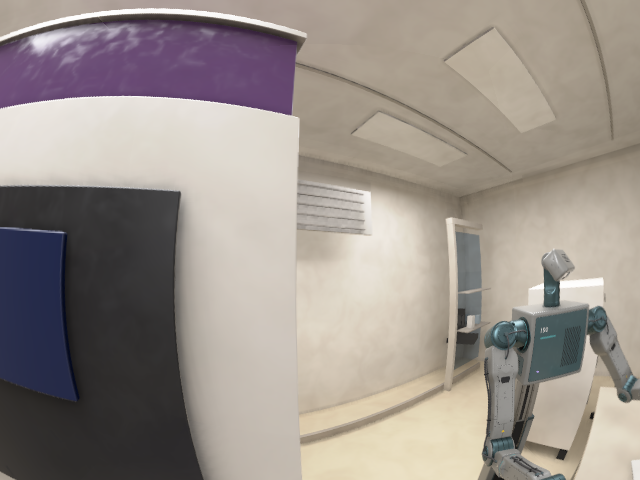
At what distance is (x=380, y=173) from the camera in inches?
129.52

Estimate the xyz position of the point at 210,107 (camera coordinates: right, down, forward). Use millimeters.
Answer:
(-106, -128, 202)

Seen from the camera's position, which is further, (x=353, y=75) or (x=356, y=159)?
(x=356, y=159)

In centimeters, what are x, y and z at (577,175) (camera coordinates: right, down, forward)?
(362.1, -90.7, 207.3)

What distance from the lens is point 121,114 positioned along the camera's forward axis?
16.1 cm

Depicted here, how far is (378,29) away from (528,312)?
1589 millimetres

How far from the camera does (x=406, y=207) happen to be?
3.426m

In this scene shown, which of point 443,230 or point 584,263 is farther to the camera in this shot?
point 443,230

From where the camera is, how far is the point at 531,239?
9.274 ft

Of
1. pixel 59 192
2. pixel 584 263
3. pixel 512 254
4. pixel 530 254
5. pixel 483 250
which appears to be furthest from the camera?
pixel 483 250

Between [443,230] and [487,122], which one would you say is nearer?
[487,122]

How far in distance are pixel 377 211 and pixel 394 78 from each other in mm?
1870

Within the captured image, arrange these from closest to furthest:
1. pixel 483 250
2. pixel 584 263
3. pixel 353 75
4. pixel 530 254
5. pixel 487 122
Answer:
pixel 353 75 → pixel 487 122 → pixel 584 263 → pixel 530 254 → pixel 483 250

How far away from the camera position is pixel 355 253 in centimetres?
293.3

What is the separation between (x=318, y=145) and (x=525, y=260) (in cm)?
344.8

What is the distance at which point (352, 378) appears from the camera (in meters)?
2.701

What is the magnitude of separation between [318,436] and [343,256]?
1971mm

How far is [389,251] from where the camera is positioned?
3173 millimetres

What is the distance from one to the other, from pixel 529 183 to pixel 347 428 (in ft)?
13.614

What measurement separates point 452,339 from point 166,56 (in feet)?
11.342

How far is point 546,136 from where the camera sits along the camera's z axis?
1.769m

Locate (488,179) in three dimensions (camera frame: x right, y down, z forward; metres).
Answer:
(2.620, -0.941, 3.190)

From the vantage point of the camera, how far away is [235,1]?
831 mm
